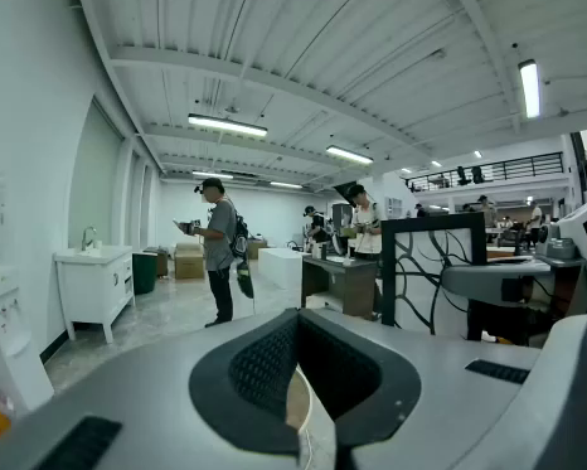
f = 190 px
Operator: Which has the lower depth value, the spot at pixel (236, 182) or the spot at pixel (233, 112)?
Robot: Pretty sure it's the spot at pixel (233, 112).
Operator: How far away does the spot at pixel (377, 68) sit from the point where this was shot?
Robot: The spot at pixel (377, 68) sits about 1.61m away.
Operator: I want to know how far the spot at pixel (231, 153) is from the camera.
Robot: About 4.38m.
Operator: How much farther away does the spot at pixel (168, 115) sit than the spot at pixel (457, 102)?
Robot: The spot at pixel (168, 115) sits 0.69m further back.
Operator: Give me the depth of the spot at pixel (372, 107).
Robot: About 2.39m.
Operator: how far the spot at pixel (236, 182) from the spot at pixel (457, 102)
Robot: Roughly 5.46m in a straight line.
